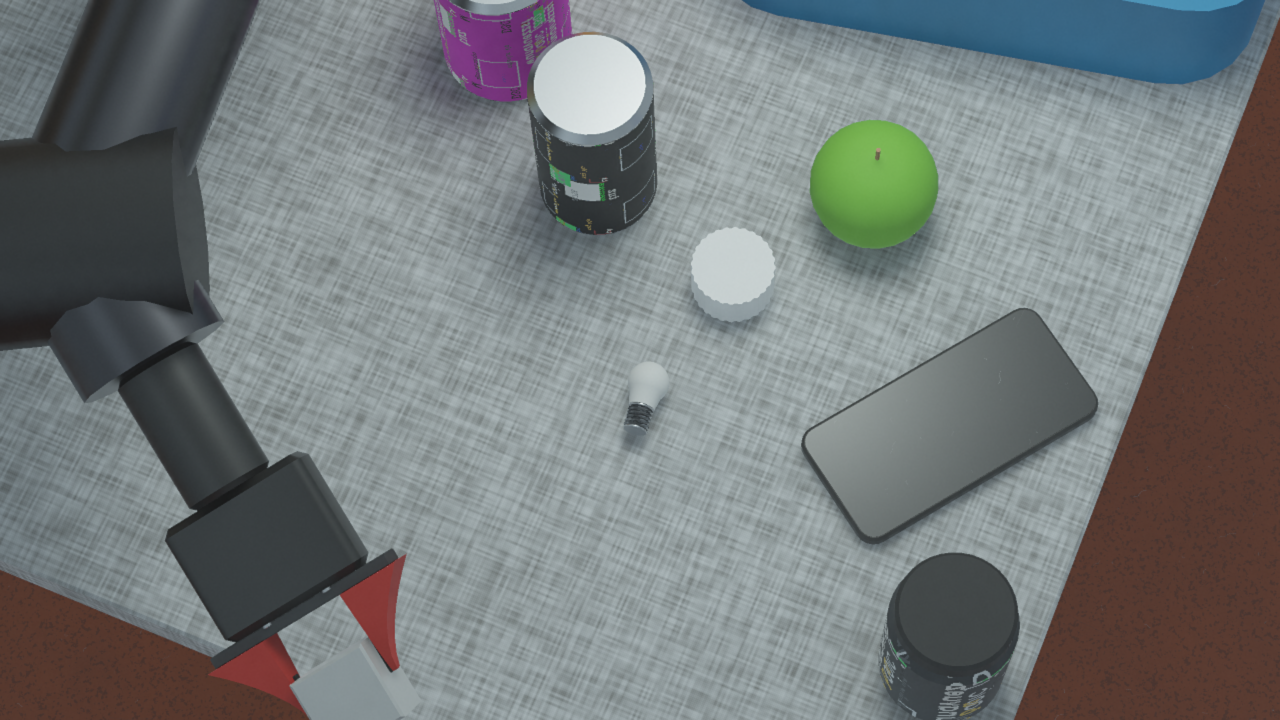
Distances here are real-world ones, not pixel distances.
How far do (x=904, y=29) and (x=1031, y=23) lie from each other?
76 mm

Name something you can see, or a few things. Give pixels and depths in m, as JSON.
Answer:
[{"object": "cap", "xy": [733, 274], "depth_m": 1.468}, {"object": "phone", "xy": [948, 425], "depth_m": 1.451}]

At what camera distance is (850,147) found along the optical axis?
1453 millimetres

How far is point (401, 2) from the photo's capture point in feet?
5.13

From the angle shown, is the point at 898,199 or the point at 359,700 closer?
the point at 359,700

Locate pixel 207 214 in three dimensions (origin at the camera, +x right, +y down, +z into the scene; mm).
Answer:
(-242, -82, 1517)

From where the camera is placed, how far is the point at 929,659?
130.9 cm

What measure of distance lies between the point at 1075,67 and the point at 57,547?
62.5cm

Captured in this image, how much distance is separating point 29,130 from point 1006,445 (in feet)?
1.90

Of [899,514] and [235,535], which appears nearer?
[235,535]

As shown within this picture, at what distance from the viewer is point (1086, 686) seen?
2354mm

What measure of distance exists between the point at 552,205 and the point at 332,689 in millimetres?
333

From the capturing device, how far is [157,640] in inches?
94.09

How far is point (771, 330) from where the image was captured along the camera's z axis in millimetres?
1483

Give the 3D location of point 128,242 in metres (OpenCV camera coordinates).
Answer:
(-0.237, -0.055, 1.255)

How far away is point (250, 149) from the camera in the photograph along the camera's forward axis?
5.023ft

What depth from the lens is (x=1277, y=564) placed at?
239.0 centimetres
